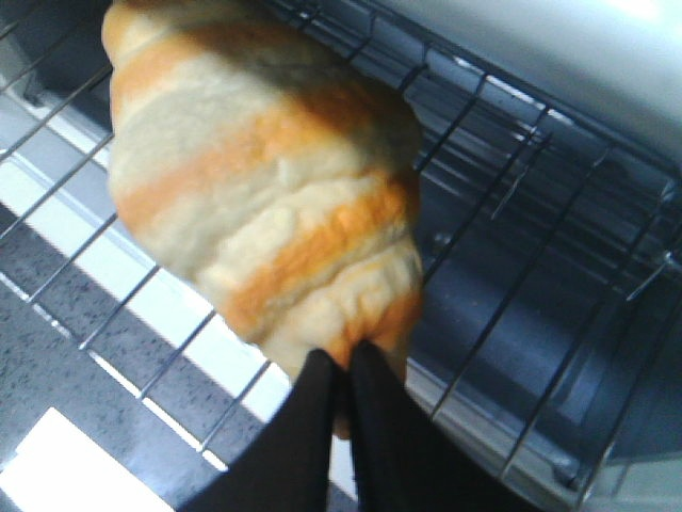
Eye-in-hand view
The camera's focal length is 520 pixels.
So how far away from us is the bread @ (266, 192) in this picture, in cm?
Close to 11.5 cm.

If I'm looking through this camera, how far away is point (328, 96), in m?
Depth: 0.125 m.

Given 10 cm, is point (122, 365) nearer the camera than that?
Nope

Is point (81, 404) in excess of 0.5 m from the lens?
Nope

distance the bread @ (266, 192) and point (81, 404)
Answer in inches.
approx 6.2 in

